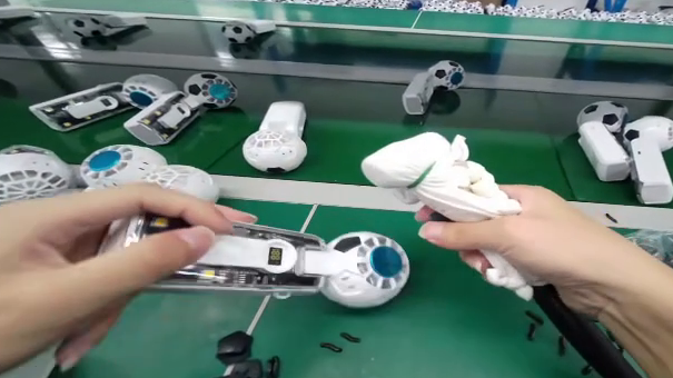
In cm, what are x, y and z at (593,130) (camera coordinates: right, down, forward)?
(31.7, -9.7, 36.6)

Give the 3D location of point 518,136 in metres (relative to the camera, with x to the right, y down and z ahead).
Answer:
(0.255, -0.098, 0.440)

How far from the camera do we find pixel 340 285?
0.229 metres

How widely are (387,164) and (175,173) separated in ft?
0.746

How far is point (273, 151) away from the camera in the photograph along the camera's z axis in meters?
0.392

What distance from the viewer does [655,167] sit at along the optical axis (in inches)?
11.69

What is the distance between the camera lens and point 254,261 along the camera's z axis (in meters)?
0.196

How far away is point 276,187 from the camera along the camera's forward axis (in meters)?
0.418

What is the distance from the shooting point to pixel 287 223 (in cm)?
38.1

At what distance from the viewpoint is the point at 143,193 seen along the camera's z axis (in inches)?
6.50

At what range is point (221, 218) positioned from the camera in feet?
0.576

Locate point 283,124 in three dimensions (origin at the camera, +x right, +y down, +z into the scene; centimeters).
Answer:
(-5.9, -10.4, 43.8)

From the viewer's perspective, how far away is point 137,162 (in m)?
0.373
